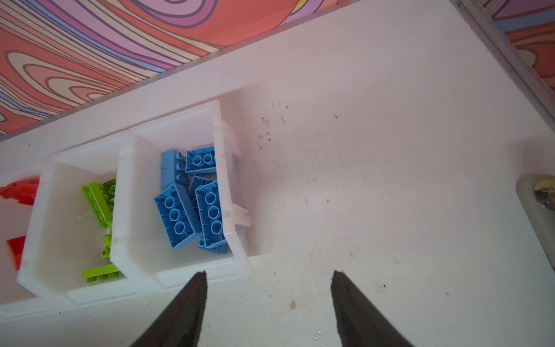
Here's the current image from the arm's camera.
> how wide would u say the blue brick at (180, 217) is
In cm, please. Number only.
3.9
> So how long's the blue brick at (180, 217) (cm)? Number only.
6.8
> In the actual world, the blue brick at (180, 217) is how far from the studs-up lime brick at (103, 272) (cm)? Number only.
12.5
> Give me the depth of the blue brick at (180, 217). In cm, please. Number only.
22.2
